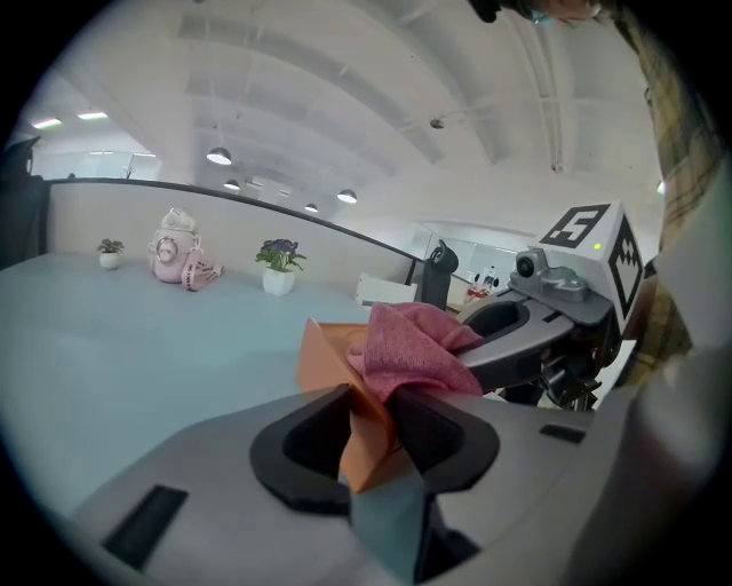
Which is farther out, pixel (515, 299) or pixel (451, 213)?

Pixel (451, 213) is further away.

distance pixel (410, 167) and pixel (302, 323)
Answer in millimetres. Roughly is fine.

Looks like 4873 millimeters.

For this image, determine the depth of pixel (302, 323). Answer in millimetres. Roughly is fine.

Roughly 337 millimeters.

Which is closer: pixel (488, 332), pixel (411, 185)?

pixel (488, 332)

